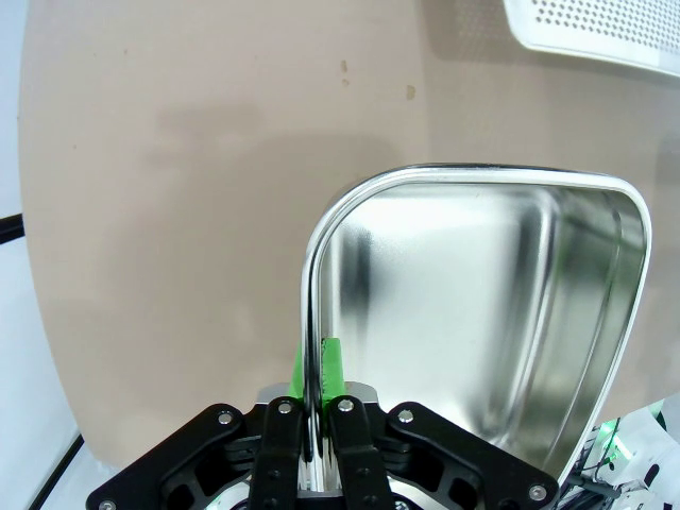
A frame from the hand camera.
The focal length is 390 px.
Operator: quick q: the spot at (162, 413) under 80 centimeters from the cam?
Robot: yep
Operator: quick q: the spot at (378, 251) under 10 centimeters from the cam?
Robot: nope
Operator: quick q: the spot at (488, 60) under 10 centimeters from the cam?
Robot: nope
Operator: quick q: the spot at (200, 174) under 60 centimeters from the cam?
Robot: yep
Operator: quick q: the spot at (125, 125) under 20 centimeters from the cam?
Robot: nope
